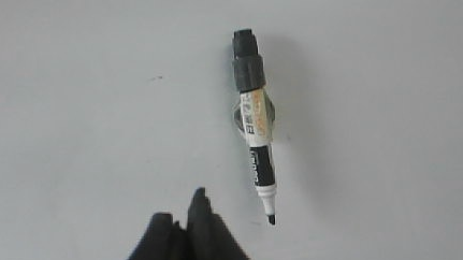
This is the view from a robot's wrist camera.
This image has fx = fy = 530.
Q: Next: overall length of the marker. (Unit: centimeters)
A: 13.6
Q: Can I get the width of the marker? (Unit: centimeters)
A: 1.9
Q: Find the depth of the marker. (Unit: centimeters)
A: 34.6
